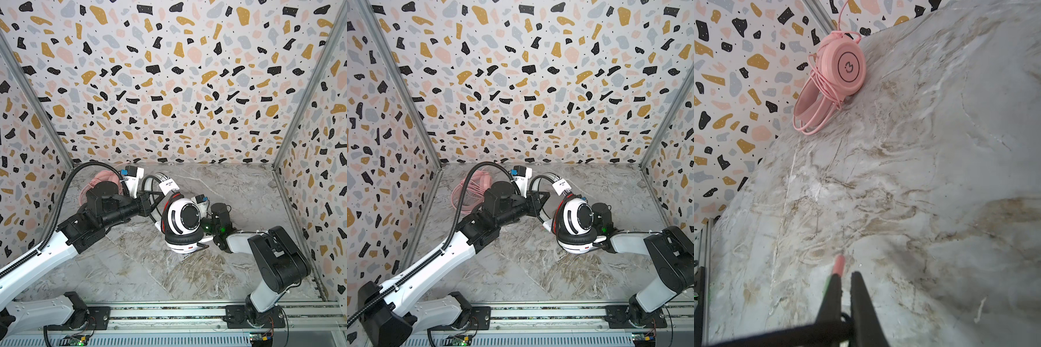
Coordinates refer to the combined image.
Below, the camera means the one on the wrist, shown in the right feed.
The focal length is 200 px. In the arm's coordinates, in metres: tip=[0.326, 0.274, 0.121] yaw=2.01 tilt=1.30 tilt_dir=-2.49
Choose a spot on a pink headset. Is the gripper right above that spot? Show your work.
Pink headset: at (837, 71)
Spot straight below the gripper: (923, 316)
Error right in the picture: about -0.038 m
Error up in the picture: about 0.366 m
Picture right, in the arm's axes = (cos(yaw), sin(yaw)) = (cos(2.01), sin(2.01)) = (-0.425, 0.905)
Picture up, in the arm's axes = (-sin(yaw), cos(yaw)) = (-0.905, -0.425)
Move = error right * picture right + error up * picture up = -0.038 * (-0.425, 0.905) + 0.366 * (-0.905, -0.425) = (-0.315, -0.190) m
New position = tip + move = (0.326, 0.274) + (-0.315, -0.190) = (0.011, 0.084) m
Length of the move = sqrt((-0.315)^2 + (-0.190)^2) = 0.368 m
Lined up (within 0.02 m)? 0.368 >= 0.02, so no
